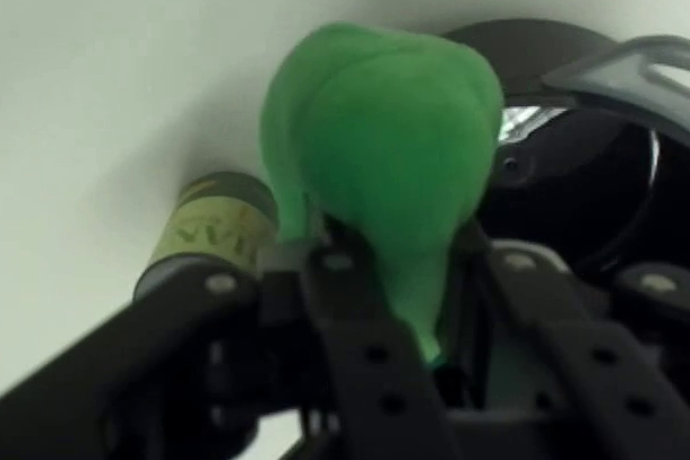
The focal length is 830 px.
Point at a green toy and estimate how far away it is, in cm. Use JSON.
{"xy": [382, 101], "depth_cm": 15.2}
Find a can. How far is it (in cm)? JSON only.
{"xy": [222, 228], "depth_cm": 27.3}
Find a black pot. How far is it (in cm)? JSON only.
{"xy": [634, 180], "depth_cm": 27.3}
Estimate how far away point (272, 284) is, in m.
0.129
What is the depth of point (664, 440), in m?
0.082
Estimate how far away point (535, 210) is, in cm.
28.6
